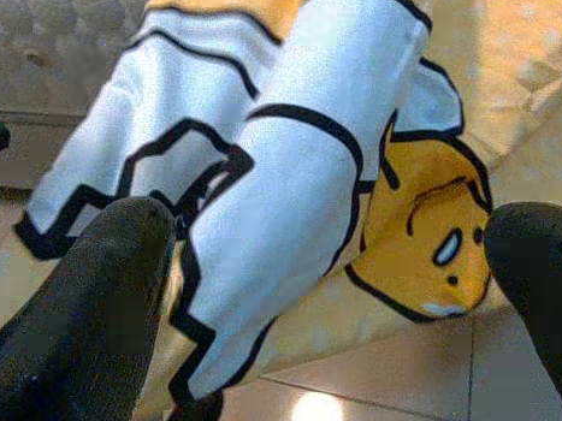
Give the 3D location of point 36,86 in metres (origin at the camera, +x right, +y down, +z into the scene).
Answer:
(-0.370, -0.189, 0.742)

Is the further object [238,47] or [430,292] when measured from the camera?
[430,292]

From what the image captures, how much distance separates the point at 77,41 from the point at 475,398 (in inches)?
27.77

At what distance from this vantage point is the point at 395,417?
2.235ft

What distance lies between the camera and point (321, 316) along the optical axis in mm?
237

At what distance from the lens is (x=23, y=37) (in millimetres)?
662

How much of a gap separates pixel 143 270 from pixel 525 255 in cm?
6.8

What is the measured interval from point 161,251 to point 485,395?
0.682 meters

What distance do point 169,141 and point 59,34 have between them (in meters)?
0.535

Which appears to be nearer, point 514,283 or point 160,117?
point 514,283

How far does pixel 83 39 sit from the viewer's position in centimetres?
62.6

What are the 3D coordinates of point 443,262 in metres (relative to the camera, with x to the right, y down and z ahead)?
(0.089, 0.029, 0.268)

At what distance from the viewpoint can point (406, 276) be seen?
26.2 cm

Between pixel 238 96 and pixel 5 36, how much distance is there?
24.32 inches

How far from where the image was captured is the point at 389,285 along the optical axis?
257 mm

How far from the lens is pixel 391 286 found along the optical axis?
0.257 meters

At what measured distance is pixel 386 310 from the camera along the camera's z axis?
252 mm

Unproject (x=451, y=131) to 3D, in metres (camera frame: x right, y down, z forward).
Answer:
(0.090, -0.041, 0.252)

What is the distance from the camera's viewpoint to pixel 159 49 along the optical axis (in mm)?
210

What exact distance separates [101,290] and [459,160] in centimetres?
22.7

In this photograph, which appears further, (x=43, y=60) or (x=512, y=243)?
(x=43, y=60)

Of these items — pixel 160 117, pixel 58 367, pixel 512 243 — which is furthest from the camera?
pixel 160 117

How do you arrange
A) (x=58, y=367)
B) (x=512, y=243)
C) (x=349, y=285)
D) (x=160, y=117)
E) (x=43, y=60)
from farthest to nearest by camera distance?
(x=43, y=60) → (x=349, y=285) → (x=160, y=117) → (x=512, y=243) → (x=58, y=367)
